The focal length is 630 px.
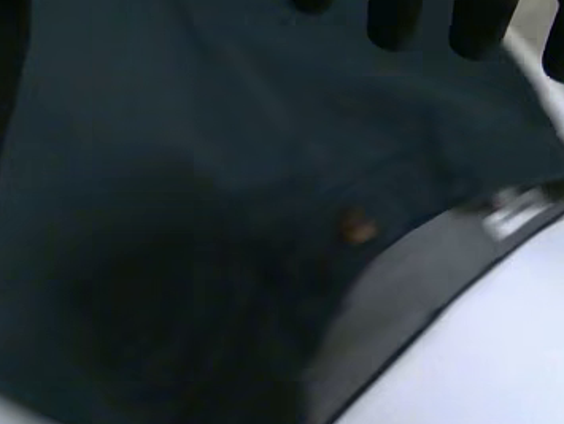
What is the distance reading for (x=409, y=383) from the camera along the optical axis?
31.1cm

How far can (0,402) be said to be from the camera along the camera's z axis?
22.9 centimetres

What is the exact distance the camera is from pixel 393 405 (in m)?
0.30

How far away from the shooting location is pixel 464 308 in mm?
355
